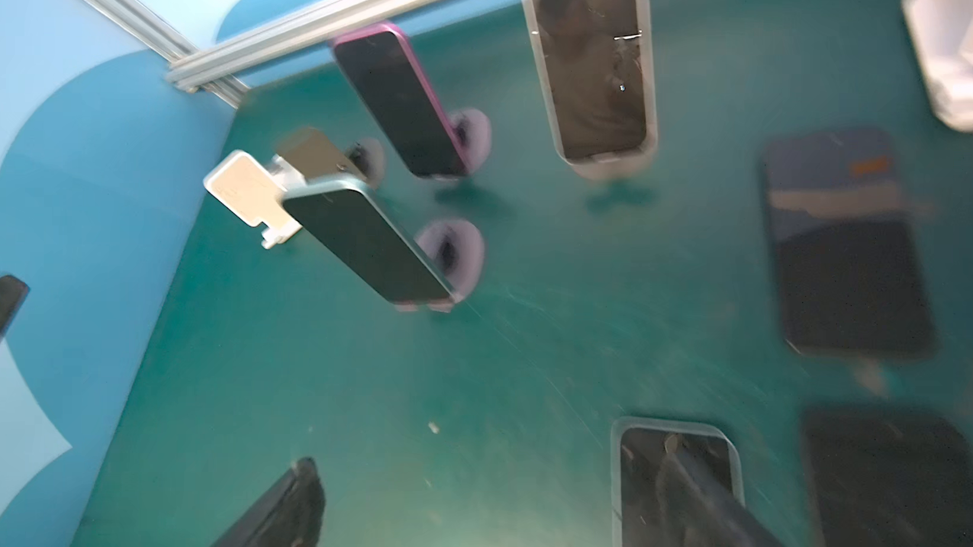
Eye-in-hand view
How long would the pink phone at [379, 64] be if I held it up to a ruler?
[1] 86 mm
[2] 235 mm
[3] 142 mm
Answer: [3] 142 mm
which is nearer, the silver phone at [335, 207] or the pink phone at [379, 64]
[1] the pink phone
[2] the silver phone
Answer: [2] the silver phone
